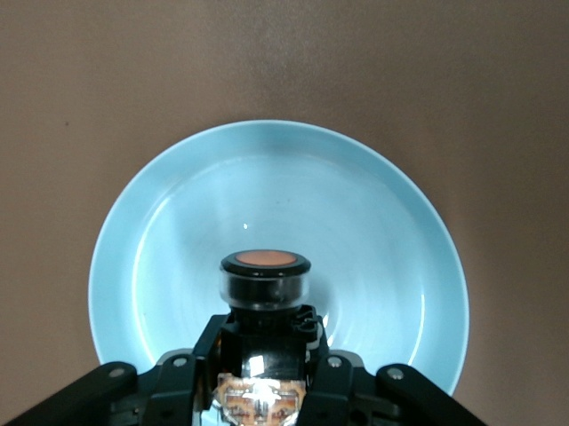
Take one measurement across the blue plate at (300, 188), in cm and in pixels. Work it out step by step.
Physical span ≈ 17.5 cm
Edges: (98, 238), (459, 263)
Span in pixels = √((459 - 98)² + (263 - 238)²) = 362 px
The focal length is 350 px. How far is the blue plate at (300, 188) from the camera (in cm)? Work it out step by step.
Depth = focal length · physical span / span in pixels = 350 · 17.5 / 362 = 16.9 cm
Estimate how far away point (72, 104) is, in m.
0.192
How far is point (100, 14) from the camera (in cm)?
18.6
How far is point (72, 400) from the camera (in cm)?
9.6
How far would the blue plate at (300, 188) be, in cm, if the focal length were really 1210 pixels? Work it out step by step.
Depth = focal length · physical span / span in pixels = 1210 · 17.5 / 362 = 58.5 cm
